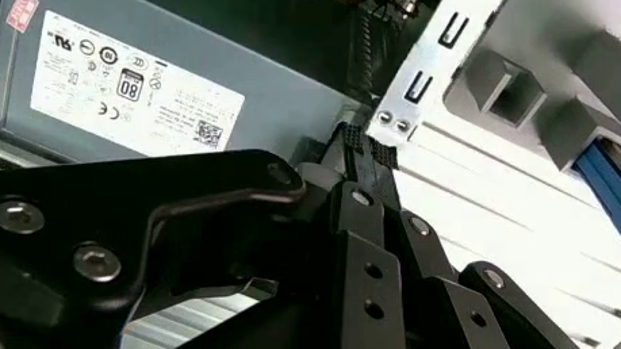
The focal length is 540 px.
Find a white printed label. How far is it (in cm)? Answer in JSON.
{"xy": [102, 85], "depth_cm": 20.7}
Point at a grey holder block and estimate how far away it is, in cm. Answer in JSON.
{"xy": [508, 92], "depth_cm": 34.1}
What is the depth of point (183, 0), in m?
0.20
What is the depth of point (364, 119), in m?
0.21
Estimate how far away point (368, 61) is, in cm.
24.8
